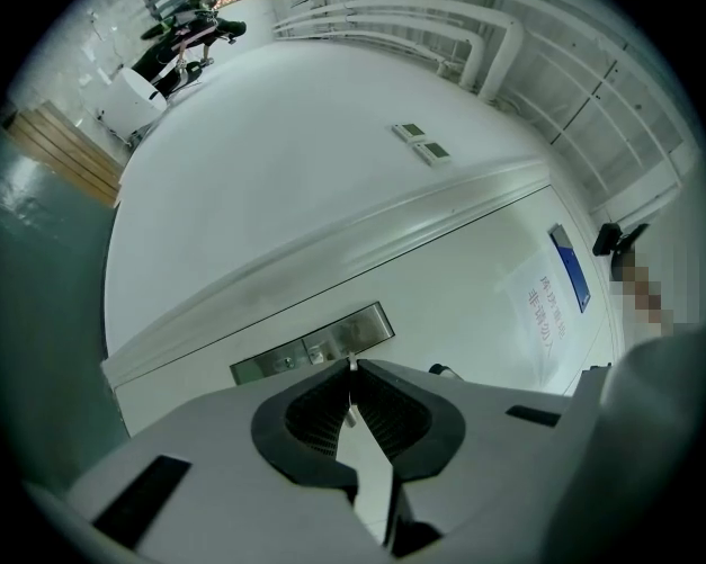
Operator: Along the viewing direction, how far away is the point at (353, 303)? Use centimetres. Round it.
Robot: Estimated at 31 centimetres.
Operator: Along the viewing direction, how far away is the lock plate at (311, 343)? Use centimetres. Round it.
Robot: Estimated at 29 centimetres.
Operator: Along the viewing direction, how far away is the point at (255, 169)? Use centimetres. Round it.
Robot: Estimated at 39 centimetres.
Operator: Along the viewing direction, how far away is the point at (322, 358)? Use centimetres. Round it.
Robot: Estimated at 28 centimetres.
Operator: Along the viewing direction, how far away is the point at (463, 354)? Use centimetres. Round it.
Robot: Estimated at 28 centimetres.
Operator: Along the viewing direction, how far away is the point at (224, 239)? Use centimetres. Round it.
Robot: Estimated at 34 centimetres.
